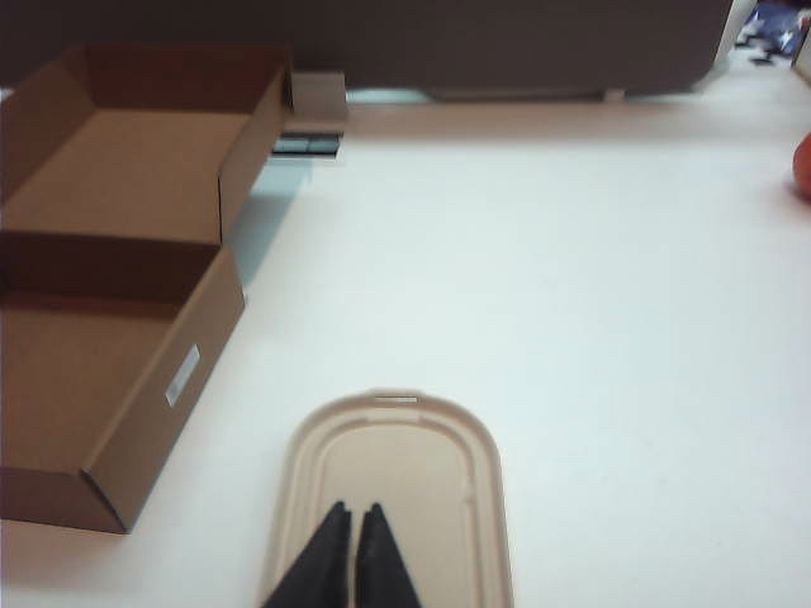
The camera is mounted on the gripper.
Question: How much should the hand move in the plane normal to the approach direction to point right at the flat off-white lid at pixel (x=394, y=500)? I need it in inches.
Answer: left 0.2 inches / down 7.2 inches

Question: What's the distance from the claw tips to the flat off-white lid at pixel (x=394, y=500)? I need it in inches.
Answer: 9.4 inches

